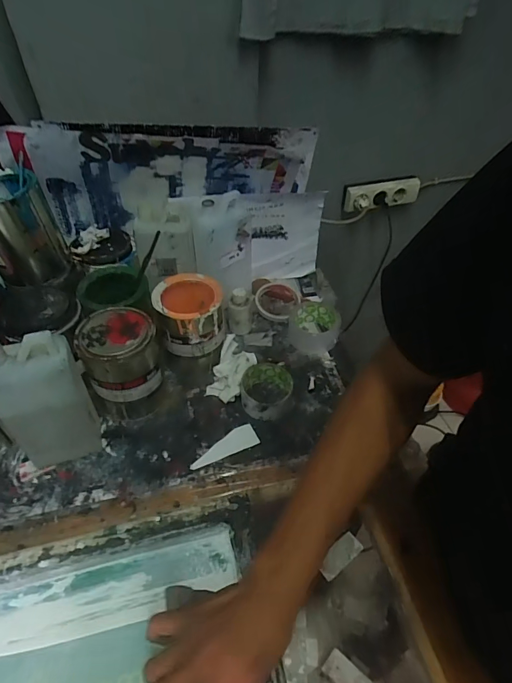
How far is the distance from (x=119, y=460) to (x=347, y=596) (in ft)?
1.157

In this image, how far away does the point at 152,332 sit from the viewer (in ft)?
1.903

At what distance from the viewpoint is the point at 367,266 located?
117.2 cm

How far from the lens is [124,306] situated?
625 millimetres

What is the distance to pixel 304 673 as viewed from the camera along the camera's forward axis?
17.25 inches

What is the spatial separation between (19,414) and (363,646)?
479 millimetres

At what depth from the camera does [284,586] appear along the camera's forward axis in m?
0.348

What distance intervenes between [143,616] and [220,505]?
0.139 m

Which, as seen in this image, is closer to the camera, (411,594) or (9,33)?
(411,594)

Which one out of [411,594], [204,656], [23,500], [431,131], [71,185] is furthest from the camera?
[431,131]

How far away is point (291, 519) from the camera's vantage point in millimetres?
370

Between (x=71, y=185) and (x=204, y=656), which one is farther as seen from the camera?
(x=71, y=185)

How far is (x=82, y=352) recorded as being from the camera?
54.6cm

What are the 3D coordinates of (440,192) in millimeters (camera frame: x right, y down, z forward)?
(478, -387, 1059)

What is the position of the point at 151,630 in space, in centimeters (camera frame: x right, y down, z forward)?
(-9.3, 25.8, 36.6)

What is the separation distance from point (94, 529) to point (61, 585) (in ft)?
0.238

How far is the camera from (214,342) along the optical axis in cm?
66.2

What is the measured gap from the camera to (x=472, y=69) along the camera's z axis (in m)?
0.888

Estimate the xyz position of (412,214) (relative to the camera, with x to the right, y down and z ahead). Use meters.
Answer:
(0.412, -0.335, 1.077)

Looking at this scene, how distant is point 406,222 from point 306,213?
16.73 inches

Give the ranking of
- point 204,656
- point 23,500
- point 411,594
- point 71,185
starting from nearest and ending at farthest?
point 204,656, point 411,594, point 23,500, point 71,185

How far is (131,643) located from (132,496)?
171 millimetres

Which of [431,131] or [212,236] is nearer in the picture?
[212,236]
